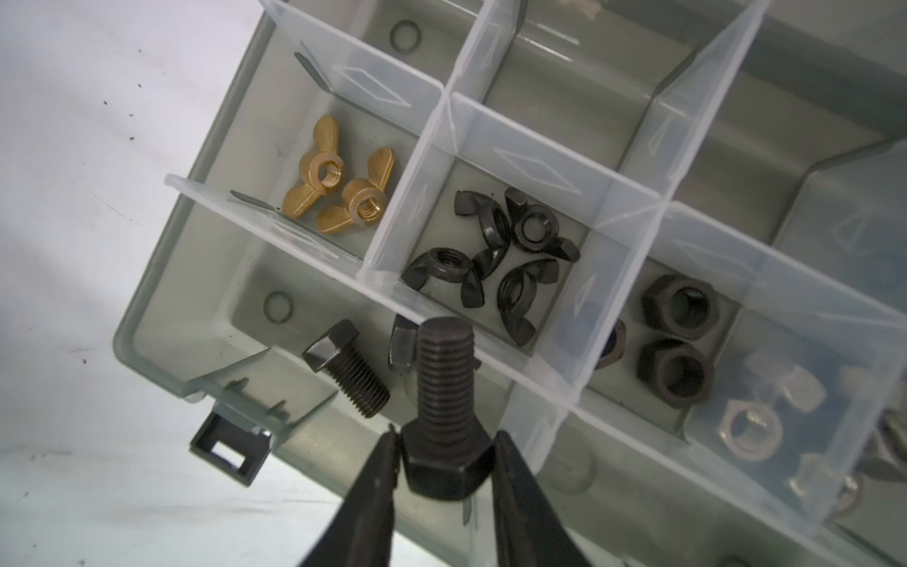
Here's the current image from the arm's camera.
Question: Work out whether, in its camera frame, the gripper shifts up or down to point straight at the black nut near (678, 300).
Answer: up

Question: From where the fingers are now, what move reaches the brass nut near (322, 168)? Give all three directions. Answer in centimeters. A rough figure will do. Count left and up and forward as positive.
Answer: [5, 6, 9]

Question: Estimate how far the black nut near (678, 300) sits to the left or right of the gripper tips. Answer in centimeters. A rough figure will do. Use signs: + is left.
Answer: -11

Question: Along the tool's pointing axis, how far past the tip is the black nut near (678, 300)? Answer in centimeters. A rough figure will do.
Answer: 6

